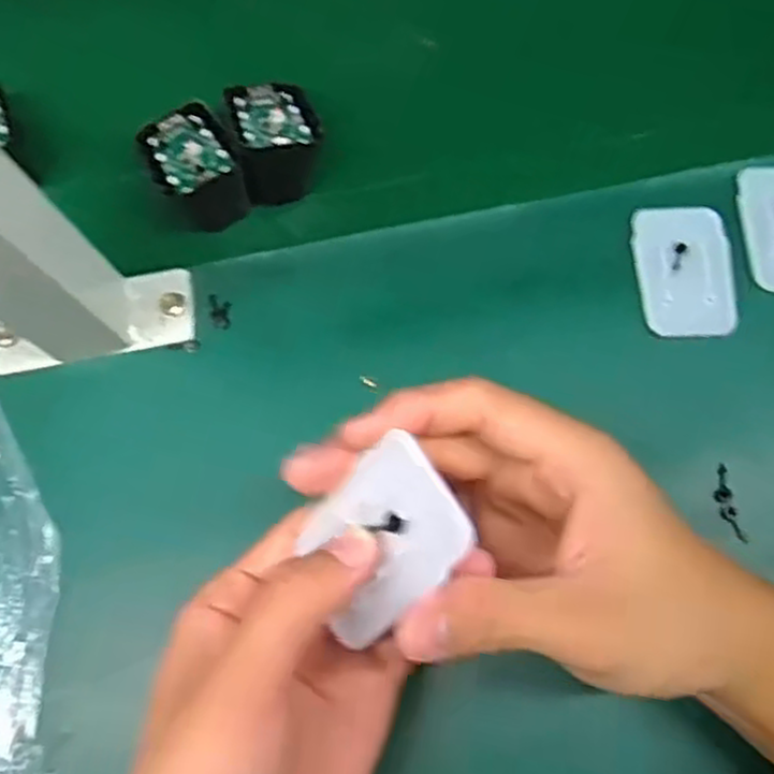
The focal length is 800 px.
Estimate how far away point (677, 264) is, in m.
0.392
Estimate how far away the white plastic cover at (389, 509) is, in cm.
24.4
